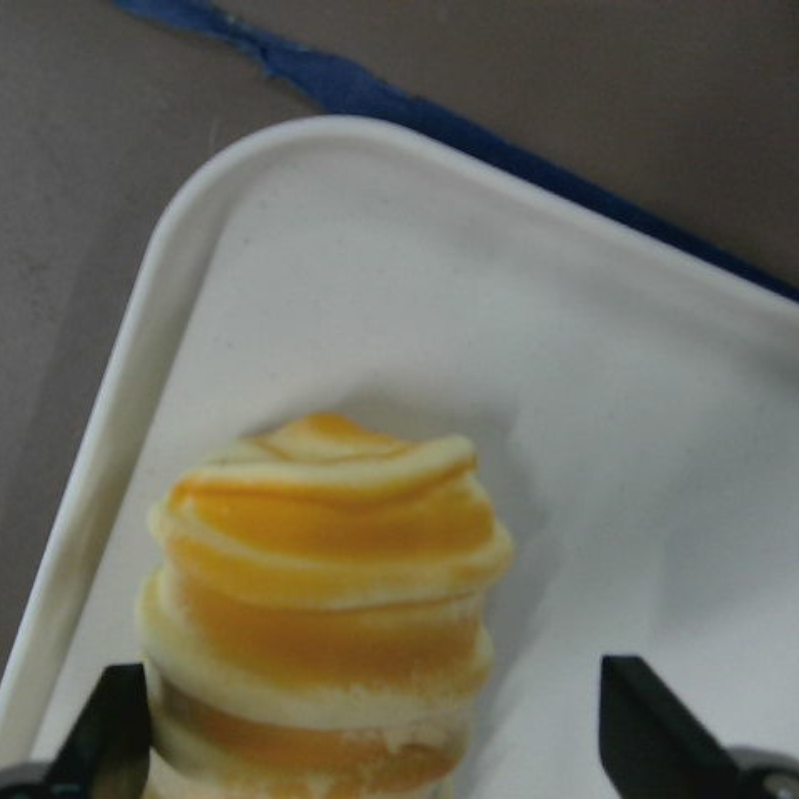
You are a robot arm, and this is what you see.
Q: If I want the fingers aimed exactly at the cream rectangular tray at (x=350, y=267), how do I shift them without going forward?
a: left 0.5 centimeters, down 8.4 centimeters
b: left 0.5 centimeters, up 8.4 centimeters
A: b
